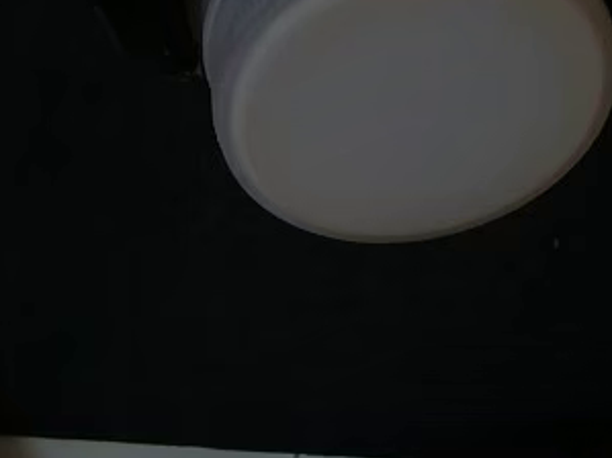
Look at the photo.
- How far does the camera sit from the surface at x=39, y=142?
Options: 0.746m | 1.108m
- 0.746m
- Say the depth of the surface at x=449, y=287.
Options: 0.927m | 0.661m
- 0.661m
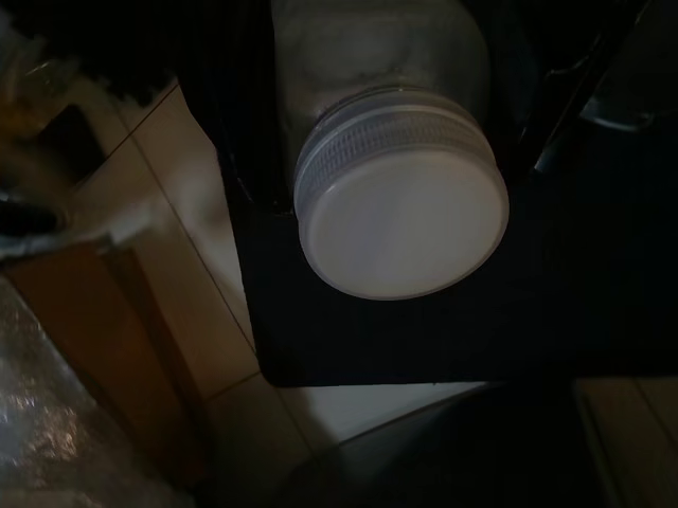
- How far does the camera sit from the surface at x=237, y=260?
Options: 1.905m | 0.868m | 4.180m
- 0.868m
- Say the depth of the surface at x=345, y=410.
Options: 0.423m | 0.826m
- 0.826m
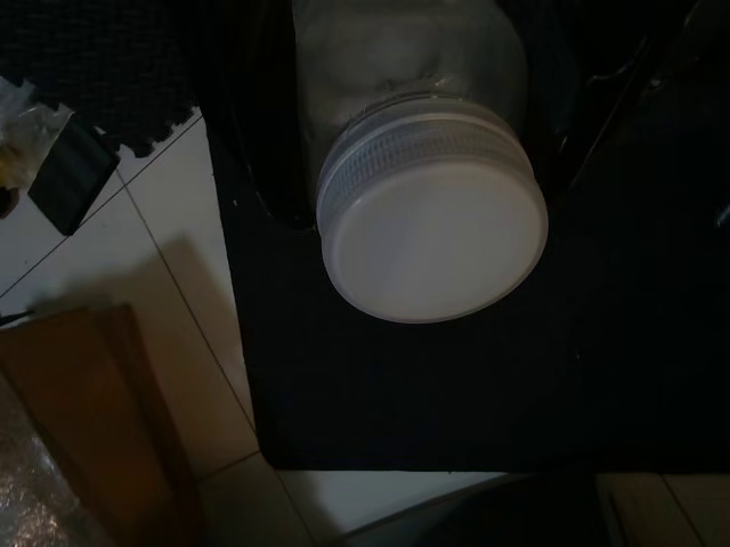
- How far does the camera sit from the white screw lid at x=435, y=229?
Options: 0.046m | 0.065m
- 0.065m
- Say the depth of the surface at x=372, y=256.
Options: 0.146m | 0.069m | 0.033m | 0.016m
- 0.069m
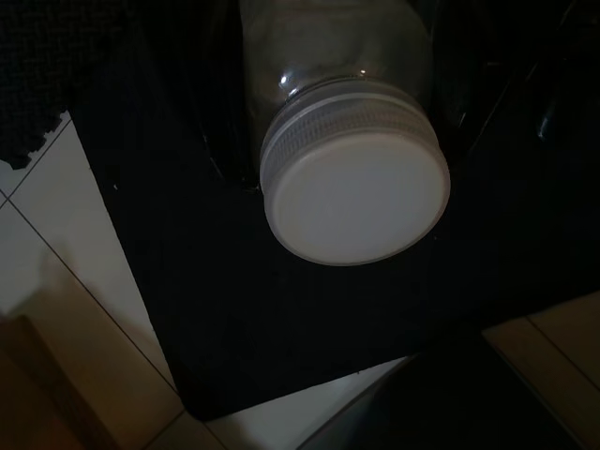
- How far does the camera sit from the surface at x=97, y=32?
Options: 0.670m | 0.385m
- 0.670m
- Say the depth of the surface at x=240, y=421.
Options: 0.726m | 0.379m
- 0.726m
